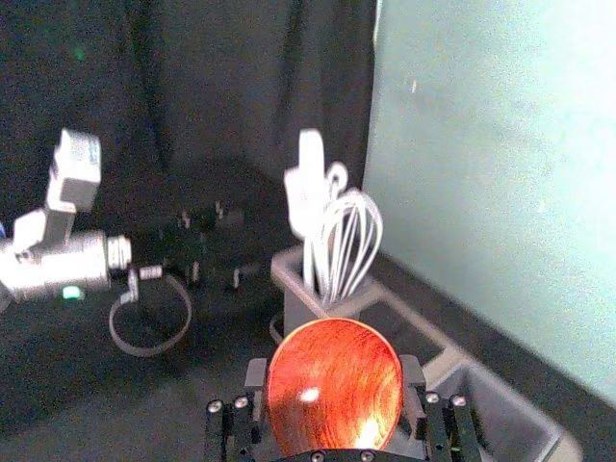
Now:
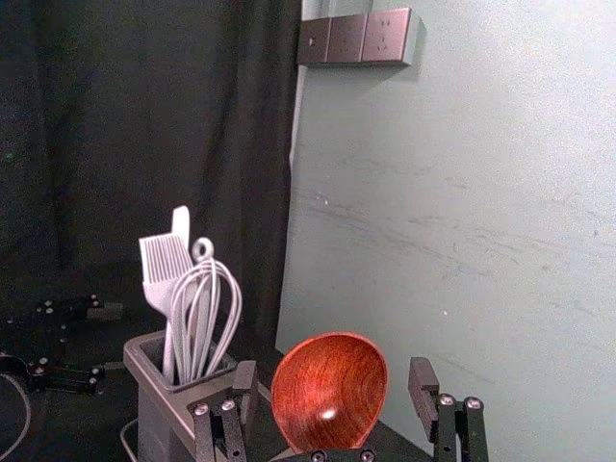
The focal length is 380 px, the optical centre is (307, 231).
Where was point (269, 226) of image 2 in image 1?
[352, 112]
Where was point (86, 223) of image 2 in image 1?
[177, 118]
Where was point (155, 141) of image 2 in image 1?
[234, 25]
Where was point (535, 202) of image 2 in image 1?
out of view
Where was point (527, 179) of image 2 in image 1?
out of view
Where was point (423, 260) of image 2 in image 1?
[523, 152]
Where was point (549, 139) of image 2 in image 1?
out of view
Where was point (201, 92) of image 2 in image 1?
out of view
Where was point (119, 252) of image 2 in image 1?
[209, 145]
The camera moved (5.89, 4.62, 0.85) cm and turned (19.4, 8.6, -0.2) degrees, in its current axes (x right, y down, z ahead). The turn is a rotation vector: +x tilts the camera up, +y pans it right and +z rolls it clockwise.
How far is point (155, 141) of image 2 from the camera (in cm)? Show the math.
In image 1: (234, 25)
Lens distortion: small
With the camera's turn undone = (234, 25) rotated by (-19.4, -8.6, 0.2) degrees = (185, 166)
Disparity in x = 185 - 155 = 30 px
Pixels from centre = 185 - 307 = -122 px
Depth = (focal length × move right - pixels from centre × move ahead) / disparity = (380 × 5.89 - (-122) × 0.85) / 30 = (2238.2 - (-103.7)) / 30 = 2341.9 / 30 = 78.1 cm
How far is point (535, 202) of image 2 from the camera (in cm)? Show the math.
In image 1: out of view, so can't triangulate
Depth by eye ≈ 59.0 cm
